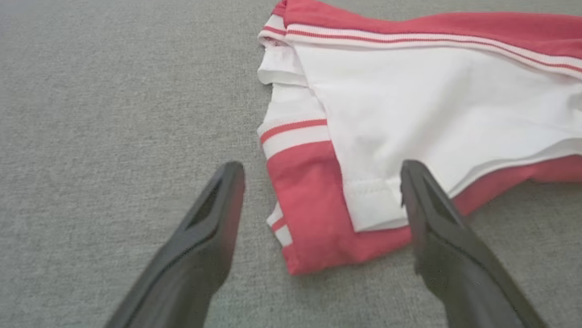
Query: What's the range from the camera to the spot at (x=413, y=120) in mm? Leave out the unit.
Result: 167
Query: Check: the spot at (x=483, y=57) nearer than 90mm to camera? Write 1 for yes and 0 for no.
Result: 0
Query: Could you estimate how far the spot at (x=150, y=98) is from the camera in mm? Leave out the unit.
Result: 212
Query: How long would a straight line from the spot at (x=483, y=57) to the spot at (x=191, y=164) be in mm? Leave out the unit.
Result: 152
Query: Give me the range from the camera to the spot at (x=559, y=61). Measure in mm. Leave out the unit.
Result: 188
